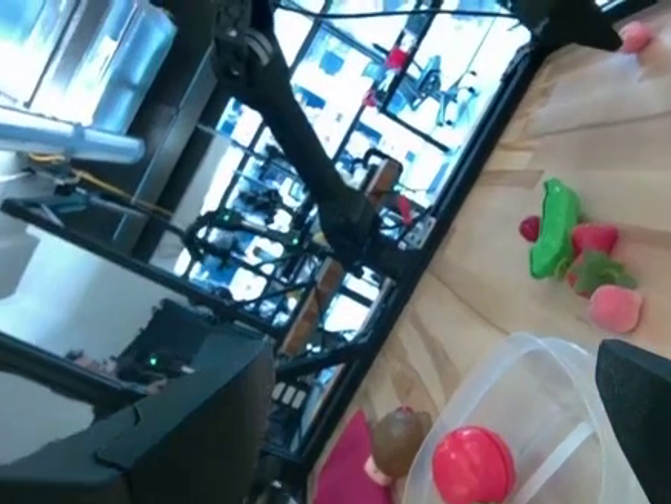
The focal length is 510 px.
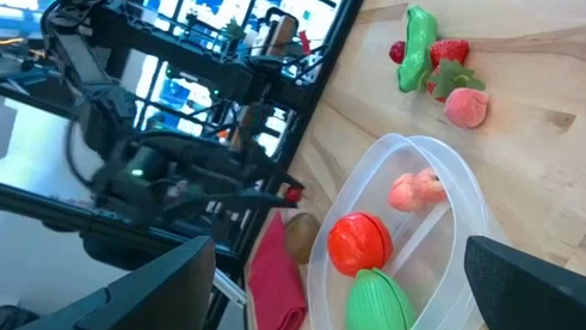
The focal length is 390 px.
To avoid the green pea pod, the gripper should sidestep left.
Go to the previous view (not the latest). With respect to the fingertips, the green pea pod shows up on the right side of the frame.
